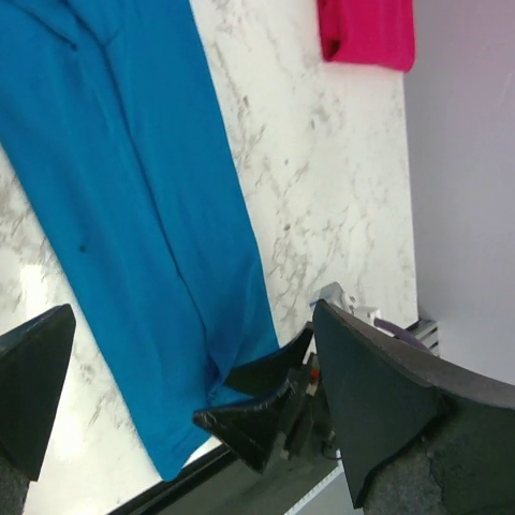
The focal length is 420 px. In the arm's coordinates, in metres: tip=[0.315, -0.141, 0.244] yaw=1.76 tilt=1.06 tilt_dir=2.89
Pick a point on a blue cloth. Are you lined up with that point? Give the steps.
Blue cloth: pixel (96, 90)
Going straight down, the gripper lands at: (16, 290)
Gap right in the picture: about 0.061 m
Gap up in the picture: about 0.174 m
Picture right, in the arm's axes = (cos(yaw), sin(yaw)) = (cos(1.76), sin(1.76)) = (-0.188, 0.982)
Picture up, in the arm's axes = (-sin(yaw), cos(yaw)) = (-0.982, -0.188)
Move = gap right * picture right + gap up * picture up = 0.061 * (-0.188, 0.982) + 0.174 * (-0.982, -0.188) = (-0.182, 0.027) m
New position = tip + move = (0.315, -0.141) + (-0.182, 0.027) = (0.133, -0.114) m
Distance to move = sqrt((-0.182)^2 + 0.027^2) = 0.184 m
Lined up (within 0.02 m)? 0.184 >= 0.02, so no
